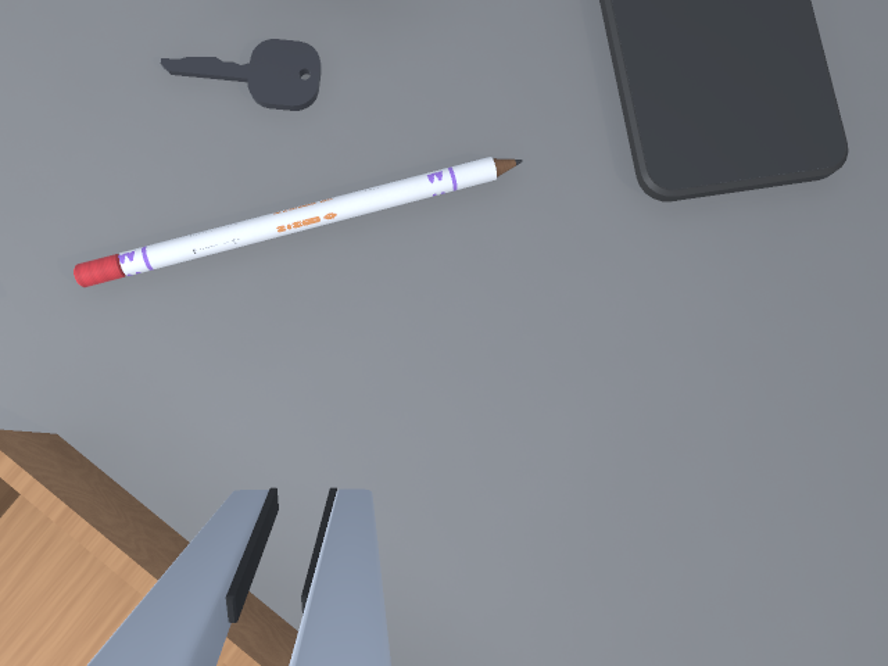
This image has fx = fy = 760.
Query: What forward advance puts the fingertips level with the key near (264, 72)? I need it in centimetres. Roughly is fine.
Result: ~15 cm
Query: camera to the pen near (290, 221) distance pls
I need it in centimetres. Roughly is fine.
Result: ~25 cm
Query: The spot at (854, 430): left or right of the hand?
Result: Right
Query: How far above or below the gripper's pointing line is the pen near (290, 221) in the wrist camera image? I need it in centimetres. Roughly is fine.
Result: 3 cm up
Query: how far to the spot at (414, 307) from the fingertips
I need it in centimetres. Roughly is fine.
Result: ~12 cm
Query: Work out how far left or right the key near (264, 72) is from the claw. I need it in centimetres. Roughly is fine.
Result: 3 cm left
Query: In the wrist camera's image, what's the vertical gap between the key near (264, 72) and the gripper's pointing direction? I need it in centimetres. Roughly is fine.
Result: 7 cm up
